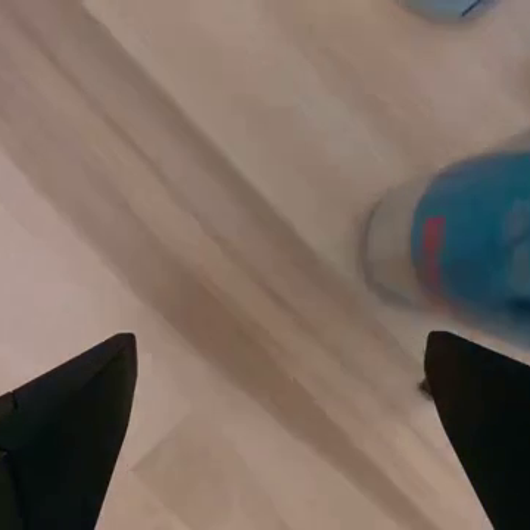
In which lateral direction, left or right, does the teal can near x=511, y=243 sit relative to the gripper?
Right
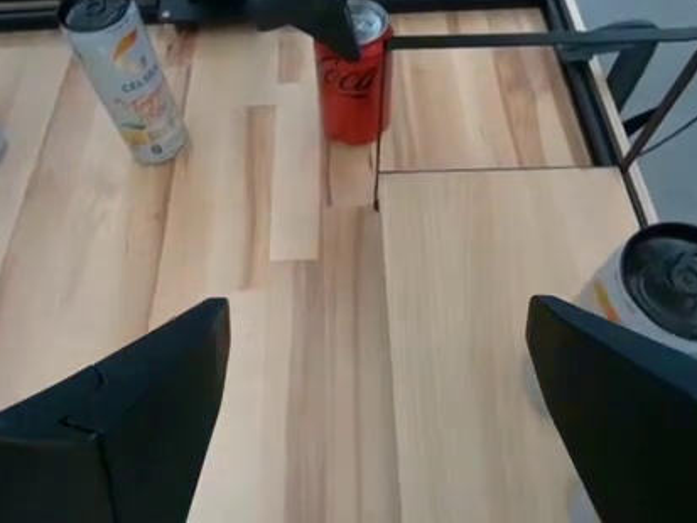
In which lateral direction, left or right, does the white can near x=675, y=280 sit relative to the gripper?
Right
